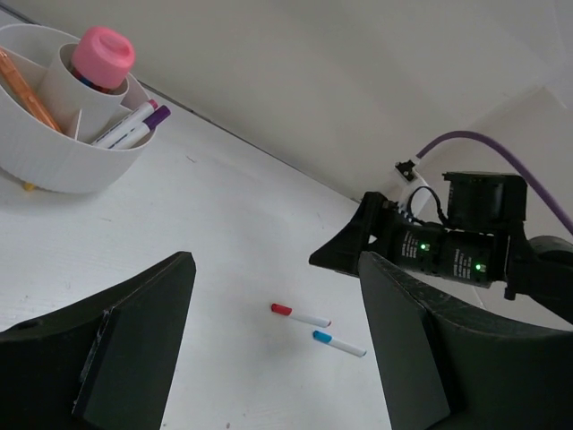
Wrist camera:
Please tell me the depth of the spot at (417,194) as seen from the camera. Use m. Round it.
0.43 m
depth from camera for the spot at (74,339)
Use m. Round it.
0.07 m
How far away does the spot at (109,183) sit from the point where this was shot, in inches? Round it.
15 in
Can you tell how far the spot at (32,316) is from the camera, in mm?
285 mm
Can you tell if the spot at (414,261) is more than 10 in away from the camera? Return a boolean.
true
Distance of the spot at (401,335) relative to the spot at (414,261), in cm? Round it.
32 cm
